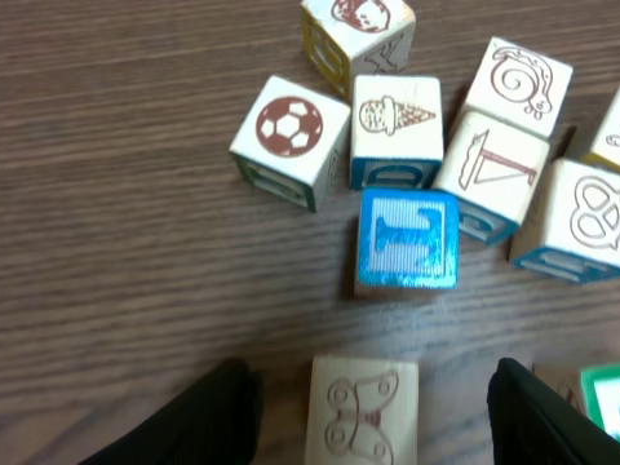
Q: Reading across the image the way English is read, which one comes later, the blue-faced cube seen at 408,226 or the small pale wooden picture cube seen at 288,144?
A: the blue-faced cube
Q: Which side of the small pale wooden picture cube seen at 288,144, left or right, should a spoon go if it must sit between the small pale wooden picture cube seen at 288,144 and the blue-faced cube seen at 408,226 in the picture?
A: right
